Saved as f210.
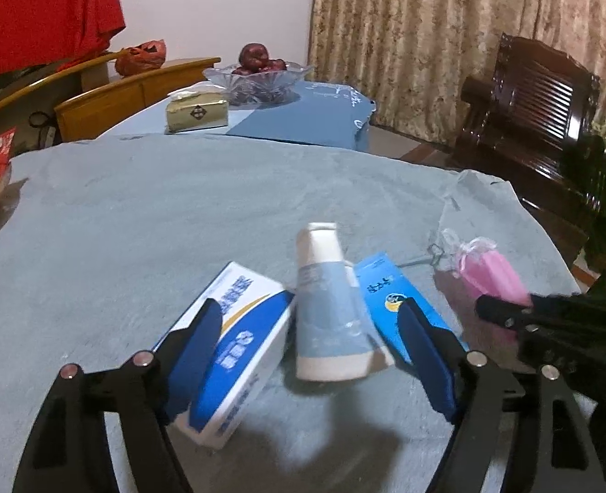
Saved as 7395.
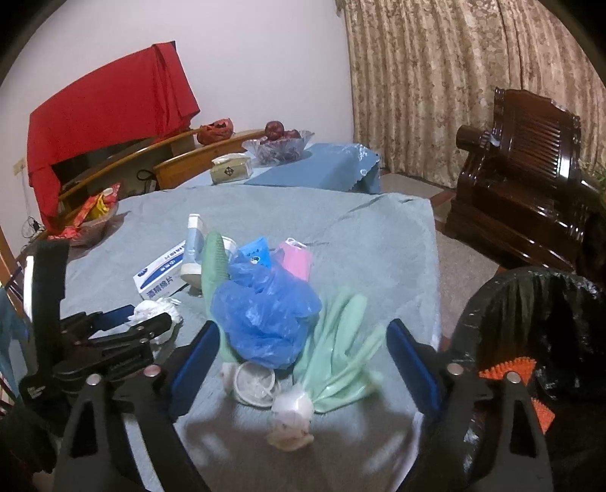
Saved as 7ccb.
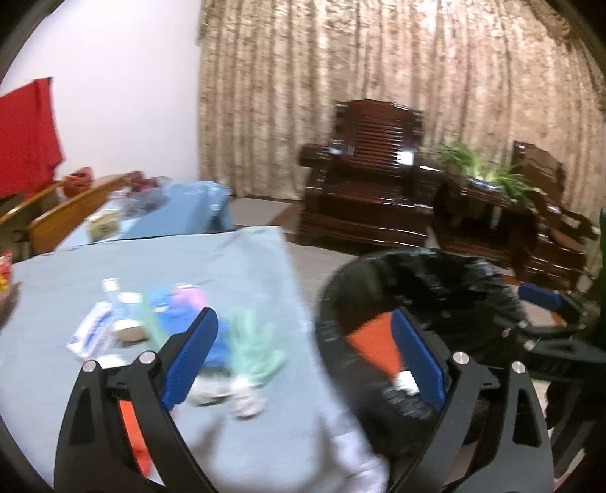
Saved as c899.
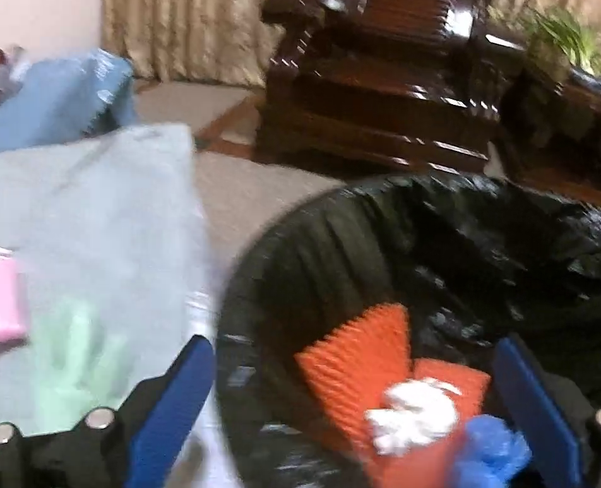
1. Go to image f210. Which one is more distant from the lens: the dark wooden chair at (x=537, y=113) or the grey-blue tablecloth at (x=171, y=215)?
dark wooden chair
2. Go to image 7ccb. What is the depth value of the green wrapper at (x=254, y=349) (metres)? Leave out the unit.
0.235
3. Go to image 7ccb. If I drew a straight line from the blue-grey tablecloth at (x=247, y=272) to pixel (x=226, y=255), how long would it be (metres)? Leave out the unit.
0.075
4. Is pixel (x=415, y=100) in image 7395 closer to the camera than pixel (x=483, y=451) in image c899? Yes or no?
no
